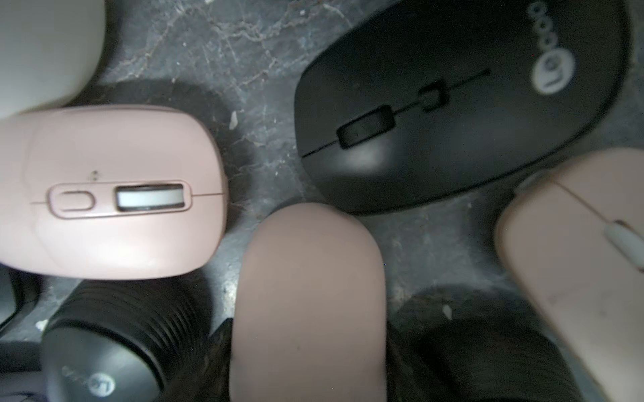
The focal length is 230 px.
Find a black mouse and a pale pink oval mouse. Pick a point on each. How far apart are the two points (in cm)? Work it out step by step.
Black mouse: at (454, 89), depth: about 6.0 cm
Pale pink oval mouse: at (115, 194), depth: about 7.0 cm
Difference in the image plane: about 10.2 cm
Depth difference = 7.0 - 6.0 = 1.0 cm
Distance = sqrt(difference in the image plane^2 + depth difference^2) = sqrt(10.2^2 + 1.0^2) = 10.2 cm
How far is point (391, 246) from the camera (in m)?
0.096
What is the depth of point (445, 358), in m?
0.084
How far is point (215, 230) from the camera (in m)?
0.083
